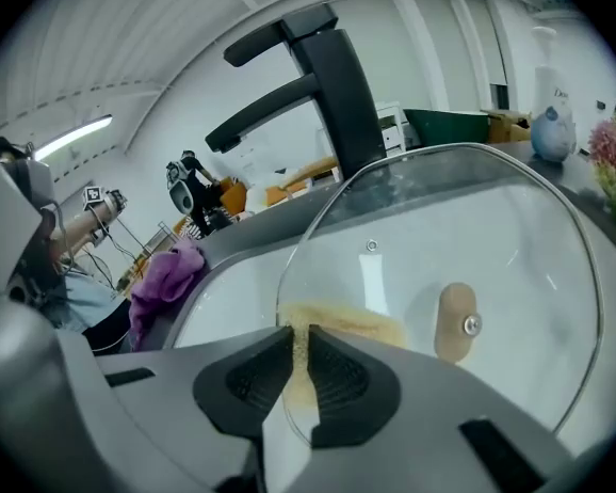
How much distance lies between the surface at (x=234, y=209) and the surface at (x=250, y=178), point to point?
57 centimetres.

Depth-wise, the surface at (x=293, y=149) or the surface at (x=388, y=141): which comes first?
The surface at (x=388, y=141).

Figure out the depth difference between the surface at (x=161, y=238) and the closer surface at (x=208, y=149)
58 centimetres.

The surface at (x=388, y=141) is how far from the surface at (x=208, y=149)?
282 centimetres.

How far from the surface at (x=161, y=238) is the surface at (x=293, y=149)?
341 centimetres.

300 centimetres — is the surface at (x=250, y=178) closer than that to the camera? True or false?
True.

Could you estimate how far the surface at (x=234, y=209) is from the camera?
245 centimetres.

